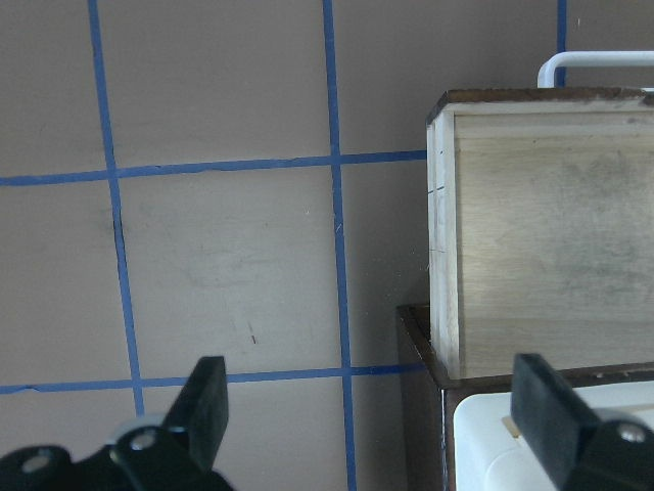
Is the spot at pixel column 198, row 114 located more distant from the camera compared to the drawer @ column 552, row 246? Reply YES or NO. YES
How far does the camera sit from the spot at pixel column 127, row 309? about 53 cm
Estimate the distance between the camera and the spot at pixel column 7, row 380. about 54 cm
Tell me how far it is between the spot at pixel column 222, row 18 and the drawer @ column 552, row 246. about 39 cm
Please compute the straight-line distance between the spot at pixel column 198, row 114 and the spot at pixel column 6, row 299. about 30 cm
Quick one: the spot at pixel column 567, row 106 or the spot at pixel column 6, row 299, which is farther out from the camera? the spot at pixel column 6, row 299
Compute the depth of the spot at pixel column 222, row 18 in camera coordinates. about 49 cm
